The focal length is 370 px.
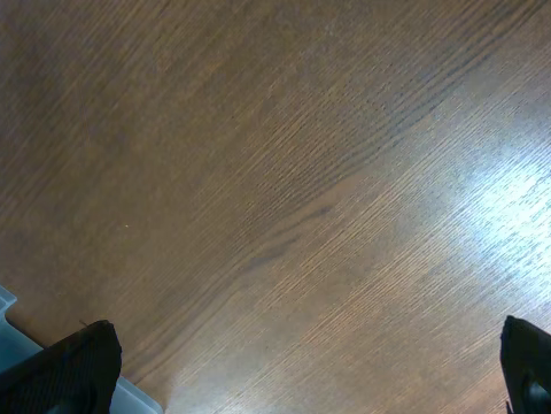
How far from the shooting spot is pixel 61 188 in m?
0.30

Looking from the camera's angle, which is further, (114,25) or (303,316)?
(303,316)

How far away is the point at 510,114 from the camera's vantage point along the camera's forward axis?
270mm

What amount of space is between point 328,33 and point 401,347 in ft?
0.88

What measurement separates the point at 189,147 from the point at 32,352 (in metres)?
0.23

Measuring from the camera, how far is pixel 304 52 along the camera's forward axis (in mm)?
267

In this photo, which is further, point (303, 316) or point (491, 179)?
point (303, 316)

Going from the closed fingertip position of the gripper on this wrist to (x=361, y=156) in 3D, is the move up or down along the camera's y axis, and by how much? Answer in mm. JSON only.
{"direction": "up", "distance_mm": 73}

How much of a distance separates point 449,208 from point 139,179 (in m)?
0.25

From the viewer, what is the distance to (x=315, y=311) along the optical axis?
32.1cm

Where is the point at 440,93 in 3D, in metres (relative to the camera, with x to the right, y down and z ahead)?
(0.123, -0.084, 0.269)

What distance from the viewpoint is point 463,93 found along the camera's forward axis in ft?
0.88

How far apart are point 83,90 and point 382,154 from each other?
0.754 feet

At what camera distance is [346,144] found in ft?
0.93

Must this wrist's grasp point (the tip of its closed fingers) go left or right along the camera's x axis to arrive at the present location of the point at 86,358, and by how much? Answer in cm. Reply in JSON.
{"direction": "left", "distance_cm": 4.7}

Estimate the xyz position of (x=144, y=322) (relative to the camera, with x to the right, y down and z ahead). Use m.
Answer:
(-0.114, 0.101, 0.332)

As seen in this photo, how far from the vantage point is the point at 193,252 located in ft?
1.02

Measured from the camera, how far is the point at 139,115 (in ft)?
0.94

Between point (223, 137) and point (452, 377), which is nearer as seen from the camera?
point (223, 137)

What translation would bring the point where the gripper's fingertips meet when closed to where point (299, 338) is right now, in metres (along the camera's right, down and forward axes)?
(0.016, 0.082, 0.234)

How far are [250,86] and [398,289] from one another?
0.668ft

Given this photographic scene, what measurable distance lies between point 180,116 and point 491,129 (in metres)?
0.24

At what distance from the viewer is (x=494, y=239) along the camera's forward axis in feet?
0.97

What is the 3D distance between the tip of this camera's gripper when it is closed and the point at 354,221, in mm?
213

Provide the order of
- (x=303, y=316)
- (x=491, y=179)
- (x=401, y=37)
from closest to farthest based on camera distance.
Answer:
1. (x=401, y=37)
2. (x=491, y=179)
3. (x=303, y=316)

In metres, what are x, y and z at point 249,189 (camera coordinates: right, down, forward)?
(-0.020, -0.014, 0.296)

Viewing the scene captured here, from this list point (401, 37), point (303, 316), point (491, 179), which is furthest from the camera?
point (303, 316)
